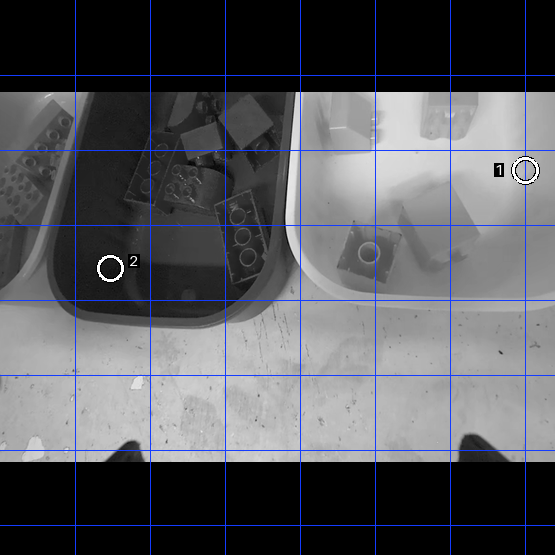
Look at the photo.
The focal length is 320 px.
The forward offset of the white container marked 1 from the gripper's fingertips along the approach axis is 6.5 inches.
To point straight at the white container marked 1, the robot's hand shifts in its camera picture up.
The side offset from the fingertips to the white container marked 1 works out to 6.4 inches right.
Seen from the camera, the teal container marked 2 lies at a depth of 10.2 inches.
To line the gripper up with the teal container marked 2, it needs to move 5.8 inches left.
